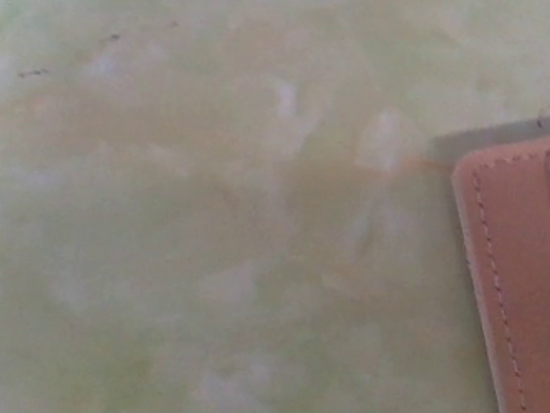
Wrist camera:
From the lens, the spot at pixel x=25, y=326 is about 123 millimeters away.
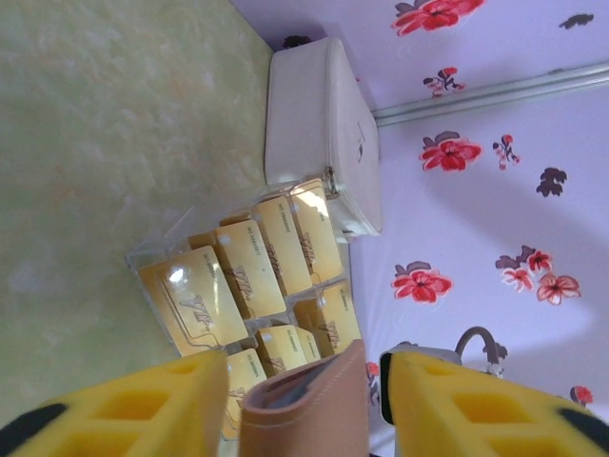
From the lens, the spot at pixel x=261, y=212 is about 285 millimeters away.
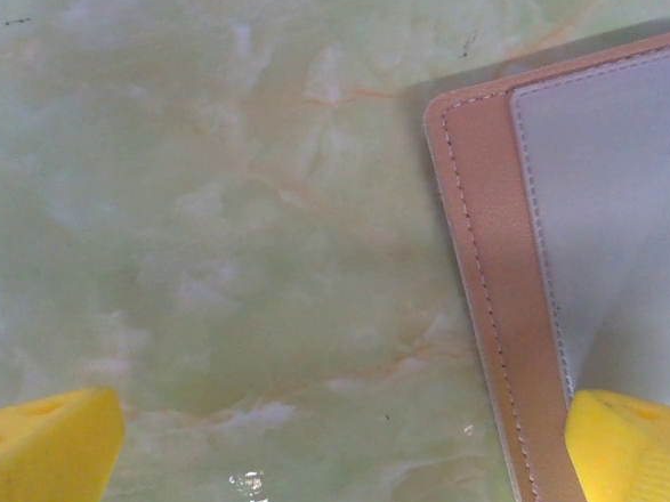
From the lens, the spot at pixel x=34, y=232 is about 98 millimeters away.
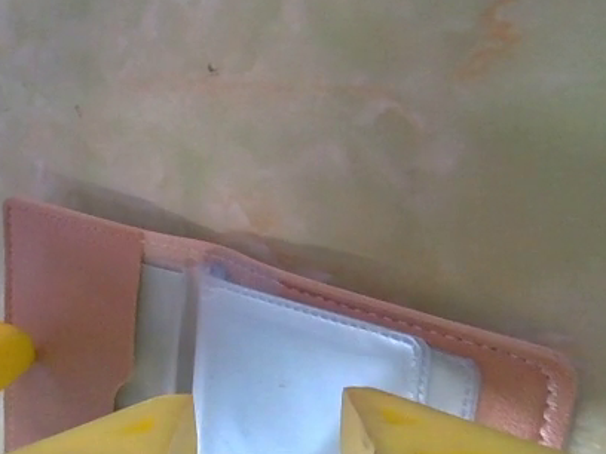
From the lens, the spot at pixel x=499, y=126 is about 106 millimeters away.
